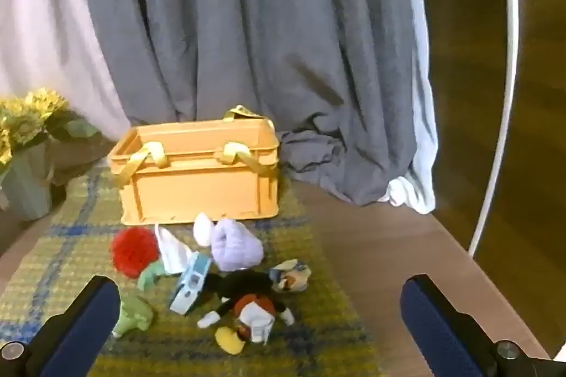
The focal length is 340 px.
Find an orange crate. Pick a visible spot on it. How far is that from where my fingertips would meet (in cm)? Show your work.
Where the fingertips would meet: at (262, 271), depth: about 12.9 cm
Orange crate: at (199, 176), depth: about 57.2 cm
Ahead = object depth - fingertip depth = 57.2 - 12.9 = 44.3 cm
Right of the fingertips: about -10.2 cm
Down from the fingertips: about -3.9 cm
Total distance = sqrt(ahead^2 + right^2 + down^2) = sqrt(44.3^2 + (-10.2)^2 + (-3.9)^2) = 45.6 cm
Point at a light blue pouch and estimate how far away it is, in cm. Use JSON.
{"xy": [191, 286], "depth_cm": 38.8}
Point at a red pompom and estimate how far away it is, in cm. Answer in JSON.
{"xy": [134, 251], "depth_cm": 44.1}
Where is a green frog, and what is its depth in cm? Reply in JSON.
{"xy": [133, 314], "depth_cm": 36.3}
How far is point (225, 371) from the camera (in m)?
0.32
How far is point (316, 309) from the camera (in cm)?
40.8
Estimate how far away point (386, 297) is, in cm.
42.4
